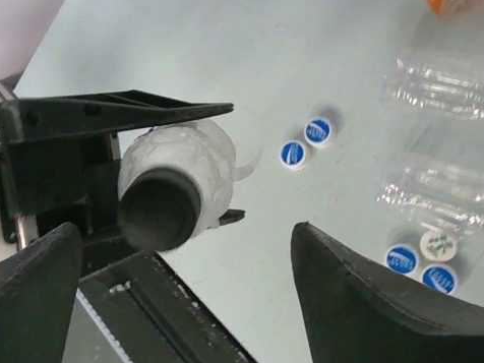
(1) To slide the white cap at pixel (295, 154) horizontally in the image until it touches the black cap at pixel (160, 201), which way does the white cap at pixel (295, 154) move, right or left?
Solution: Left.
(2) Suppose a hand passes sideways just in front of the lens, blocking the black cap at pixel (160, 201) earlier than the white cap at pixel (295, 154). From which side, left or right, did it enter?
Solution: Left.
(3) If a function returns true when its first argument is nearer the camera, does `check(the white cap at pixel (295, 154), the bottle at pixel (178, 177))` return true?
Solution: No.
